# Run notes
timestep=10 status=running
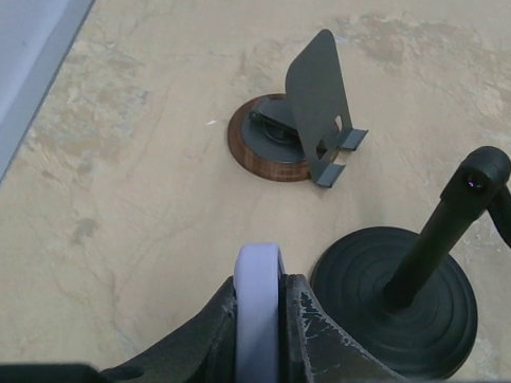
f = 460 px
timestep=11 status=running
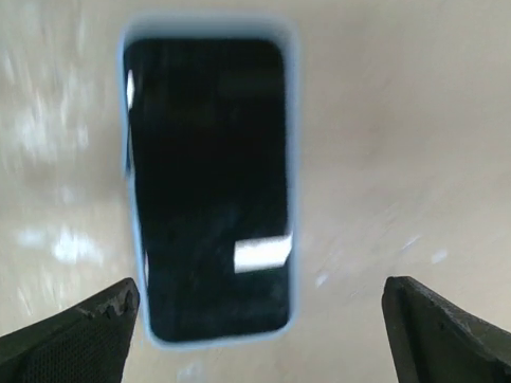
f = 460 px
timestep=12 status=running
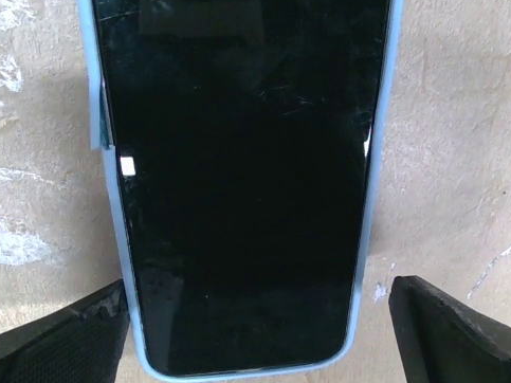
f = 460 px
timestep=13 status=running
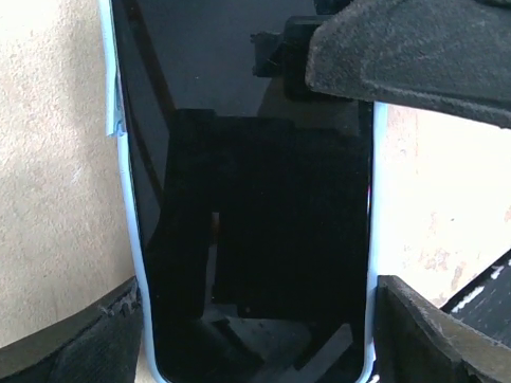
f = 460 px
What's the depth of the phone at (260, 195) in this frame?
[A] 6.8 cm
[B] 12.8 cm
B
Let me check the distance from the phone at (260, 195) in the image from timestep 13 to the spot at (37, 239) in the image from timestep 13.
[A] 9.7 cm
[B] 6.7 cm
B
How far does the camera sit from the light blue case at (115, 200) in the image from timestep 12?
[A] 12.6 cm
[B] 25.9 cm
A
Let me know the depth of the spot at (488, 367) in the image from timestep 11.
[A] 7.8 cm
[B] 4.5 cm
A
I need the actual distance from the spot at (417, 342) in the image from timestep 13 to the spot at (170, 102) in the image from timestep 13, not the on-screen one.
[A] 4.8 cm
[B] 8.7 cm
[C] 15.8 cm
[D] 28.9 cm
B
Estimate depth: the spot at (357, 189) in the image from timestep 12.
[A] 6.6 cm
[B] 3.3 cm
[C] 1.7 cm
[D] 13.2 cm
D
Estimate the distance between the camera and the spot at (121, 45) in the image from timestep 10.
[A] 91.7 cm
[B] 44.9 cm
B
